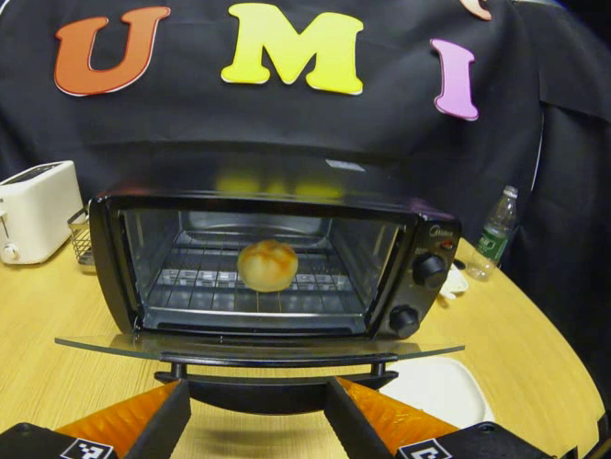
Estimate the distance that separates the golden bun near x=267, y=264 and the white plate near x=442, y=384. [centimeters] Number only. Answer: 24
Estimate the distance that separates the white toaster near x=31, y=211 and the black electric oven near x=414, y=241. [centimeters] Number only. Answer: 52
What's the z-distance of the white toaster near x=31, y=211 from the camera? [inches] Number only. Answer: 14
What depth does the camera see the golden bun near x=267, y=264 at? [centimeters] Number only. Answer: 28
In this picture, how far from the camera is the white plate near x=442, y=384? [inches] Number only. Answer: 10
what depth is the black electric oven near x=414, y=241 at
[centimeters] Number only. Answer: 21
